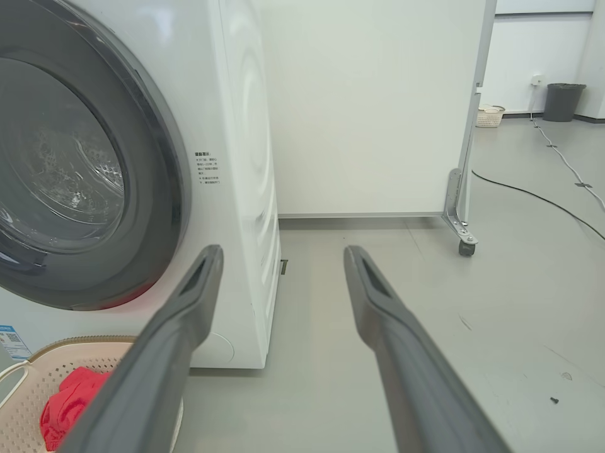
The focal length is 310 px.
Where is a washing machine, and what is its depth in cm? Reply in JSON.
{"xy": [245, 188], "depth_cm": 45.6}
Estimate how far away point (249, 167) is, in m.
0.496
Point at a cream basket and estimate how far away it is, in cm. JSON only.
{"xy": [12, 402], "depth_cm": 48.3}
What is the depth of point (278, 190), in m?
1.068
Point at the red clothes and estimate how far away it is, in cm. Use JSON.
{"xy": [69, 402], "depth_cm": 49.1}
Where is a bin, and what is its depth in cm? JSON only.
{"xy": [560, 100], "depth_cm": 231.0}
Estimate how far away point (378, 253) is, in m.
1.006
